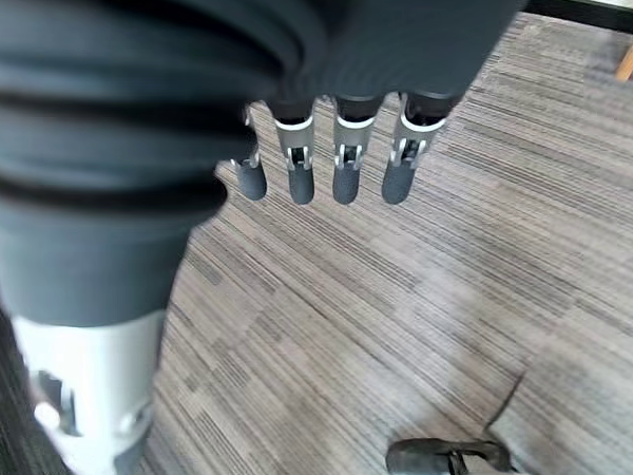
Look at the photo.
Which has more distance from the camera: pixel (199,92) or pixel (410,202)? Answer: pixel (410,202)
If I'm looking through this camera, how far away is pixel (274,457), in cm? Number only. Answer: 55.3
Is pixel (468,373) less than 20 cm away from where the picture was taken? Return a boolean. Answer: false
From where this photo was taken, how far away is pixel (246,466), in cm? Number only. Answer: 56.1
